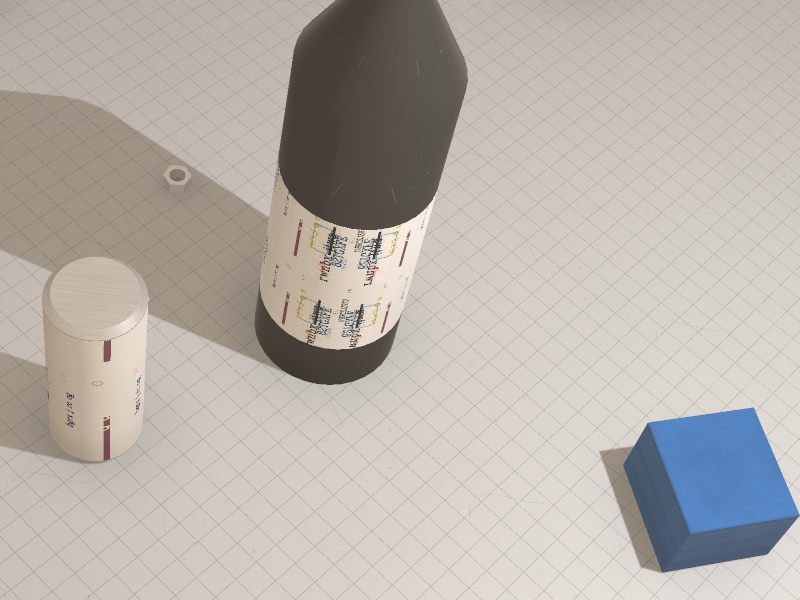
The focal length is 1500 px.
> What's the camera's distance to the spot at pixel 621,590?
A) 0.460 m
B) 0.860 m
B
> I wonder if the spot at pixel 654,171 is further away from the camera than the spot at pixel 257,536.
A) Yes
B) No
A
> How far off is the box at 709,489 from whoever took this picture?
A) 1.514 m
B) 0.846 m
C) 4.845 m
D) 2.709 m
B
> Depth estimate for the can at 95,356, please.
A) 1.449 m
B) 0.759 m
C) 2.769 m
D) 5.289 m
B
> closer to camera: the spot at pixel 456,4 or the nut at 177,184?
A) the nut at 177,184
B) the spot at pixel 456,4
A
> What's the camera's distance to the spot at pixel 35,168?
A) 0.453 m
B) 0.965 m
B
